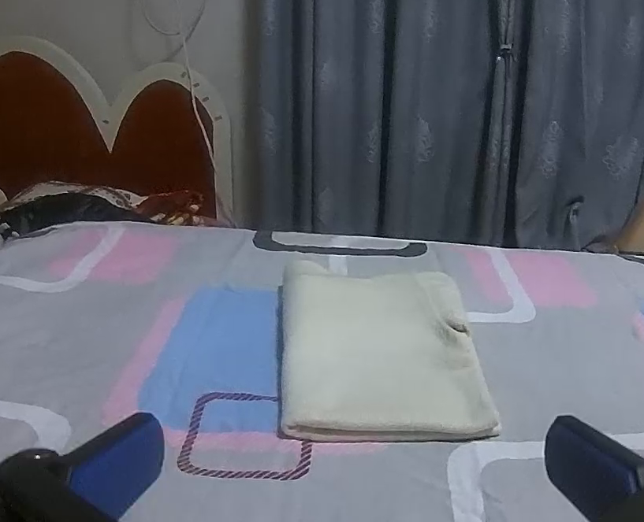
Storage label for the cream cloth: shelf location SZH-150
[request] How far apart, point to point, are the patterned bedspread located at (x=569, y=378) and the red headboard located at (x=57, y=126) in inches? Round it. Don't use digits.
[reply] sixty-six inches
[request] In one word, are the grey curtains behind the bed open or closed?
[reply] Closed
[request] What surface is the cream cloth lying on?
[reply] A bed with a patterned sheet
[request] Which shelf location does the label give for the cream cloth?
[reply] SZH-150
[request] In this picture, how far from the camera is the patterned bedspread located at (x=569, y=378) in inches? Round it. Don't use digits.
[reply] twenty-one inches
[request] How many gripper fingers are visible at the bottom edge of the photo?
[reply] Two
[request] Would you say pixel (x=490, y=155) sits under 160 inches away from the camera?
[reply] yes
